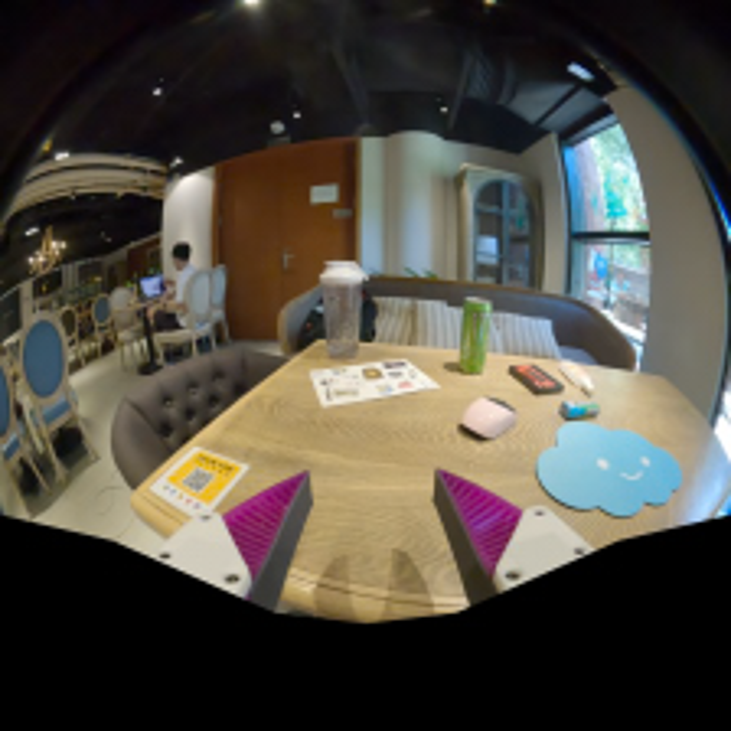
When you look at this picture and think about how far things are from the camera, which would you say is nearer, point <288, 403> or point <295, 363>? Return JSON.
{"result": "point <288, 403>"}
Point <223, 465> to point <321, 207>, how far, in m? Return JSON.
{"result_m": 3.186}
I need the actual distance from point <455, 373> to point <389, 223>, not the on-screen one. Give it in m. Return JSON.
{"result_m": 2.641}
